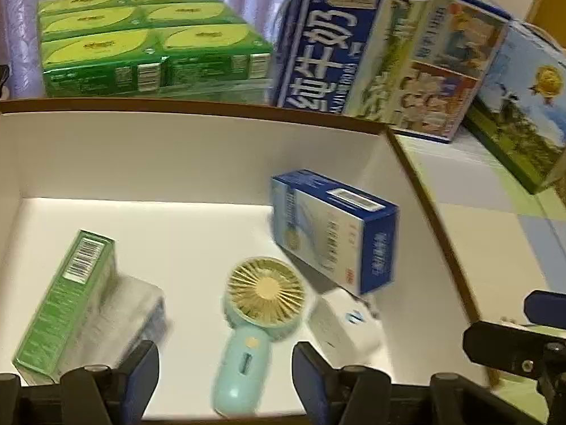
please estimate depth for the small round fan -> about 324 millimetres
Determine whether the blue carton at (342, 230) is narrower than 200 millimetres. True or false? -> true
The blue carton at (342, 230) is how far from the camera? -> about 299 millimetres
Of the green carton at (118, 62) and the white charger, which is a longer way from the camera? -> the green carton
